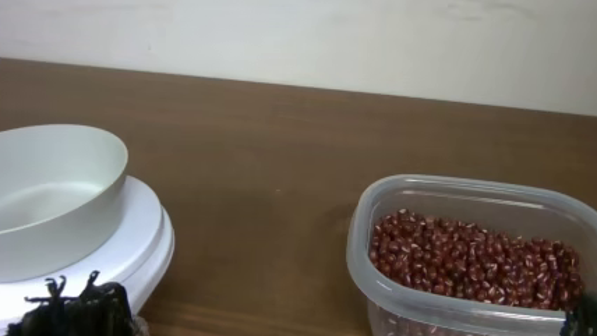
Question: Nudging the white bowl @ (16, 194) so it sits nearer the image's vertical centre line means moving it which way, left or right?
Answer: right

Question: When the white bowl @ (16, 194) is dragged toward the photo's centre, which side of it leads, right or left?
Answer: right

